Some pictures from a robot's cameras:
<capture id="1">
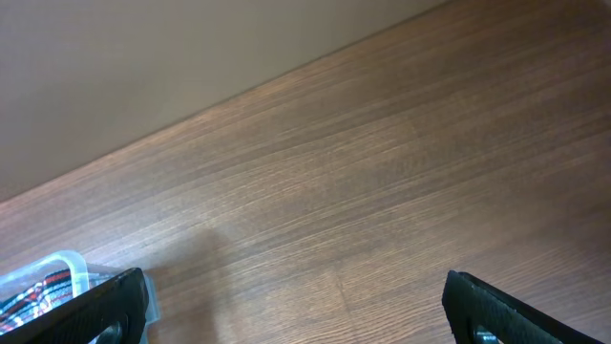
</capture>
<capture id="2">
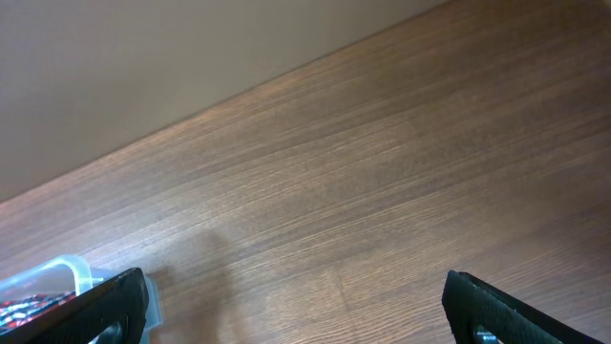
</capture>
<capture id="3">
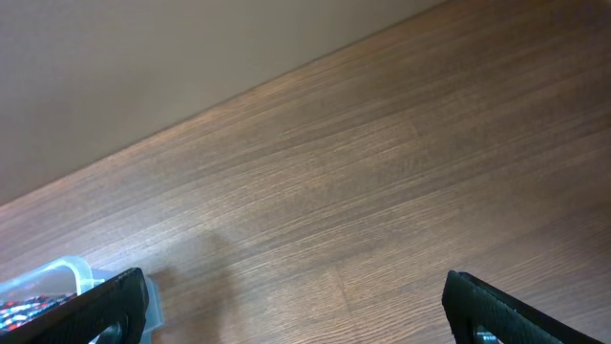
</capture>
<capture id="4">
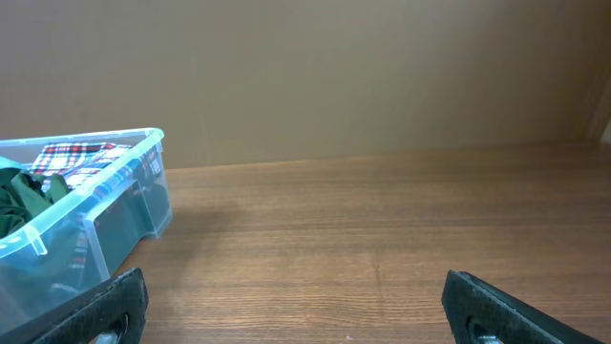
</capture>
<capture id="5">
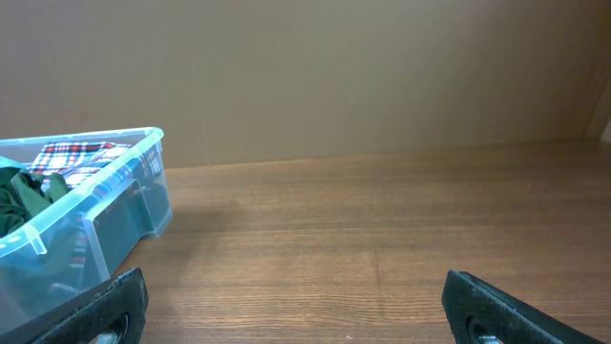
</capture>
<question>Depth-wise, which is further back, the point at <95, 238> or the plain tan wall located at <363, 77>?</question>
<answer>the plain tan wall located at <363, 77></answer>
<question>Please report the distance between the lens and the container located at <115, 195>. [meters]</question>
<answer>~0.349 metres</answer>
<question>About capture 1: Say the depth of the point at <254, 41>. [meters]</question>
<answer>~0.398 metres</answer>
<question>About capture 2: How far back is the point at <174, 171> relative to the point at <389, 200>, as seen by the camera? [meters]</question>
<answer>~0.063 metres</answer>
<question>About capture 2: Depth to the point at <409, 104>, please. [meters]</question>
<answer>~0.429 metres</answer>
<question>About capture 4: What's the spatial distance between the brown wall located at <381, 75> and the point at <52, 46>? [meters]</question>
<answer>~0.591 metres</answer>
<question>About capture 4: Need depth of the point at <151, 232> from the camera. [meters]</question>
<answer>~0.428 metres</answer>
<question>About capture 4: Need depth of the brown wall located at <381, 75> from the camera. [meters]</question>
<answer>~0.559 metres</answer>
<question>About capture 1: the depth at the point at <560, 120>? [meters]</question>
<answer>~0.391 metres</answer>
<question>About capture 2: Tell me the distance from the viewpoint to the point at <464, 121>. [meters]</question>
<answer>~0.409 metres</answer>
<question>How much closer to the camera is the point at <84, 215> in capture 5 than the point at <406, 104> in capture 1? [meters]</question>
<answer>0.131 metres</answer>
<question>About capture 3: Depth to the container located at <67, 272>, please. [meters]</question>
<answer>~0.430 metres</answer>
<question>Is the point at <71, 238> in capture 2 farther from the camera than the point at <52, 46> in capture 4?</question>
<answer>no</answer>
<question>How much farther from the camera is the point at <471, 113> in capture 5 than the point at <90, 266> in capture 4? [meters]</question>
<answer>0.275 metres</answer>
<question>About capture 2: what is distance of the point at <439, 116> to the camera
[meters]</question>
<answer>~0.417 metres</answer>
